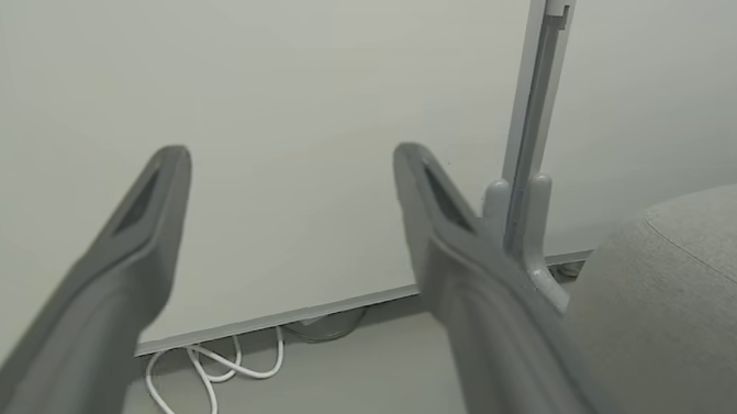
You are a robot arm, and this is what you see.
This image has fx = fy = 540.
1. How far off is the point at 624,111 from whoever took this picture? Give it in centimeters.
Around 88.8 cm.
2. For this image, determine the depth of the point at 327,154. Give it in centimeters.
Its depth is about 70.4 cm.
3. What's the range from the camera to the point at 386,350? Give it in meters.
The camera is 0.865 m from the point at 386,350.
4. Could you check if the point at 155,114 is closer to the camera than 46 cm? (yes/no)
no
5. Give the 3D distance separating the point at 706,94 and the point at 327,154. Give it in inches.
Just about 26.7 in.
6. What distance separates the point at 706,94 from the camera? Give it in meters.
That's 0.946 m.
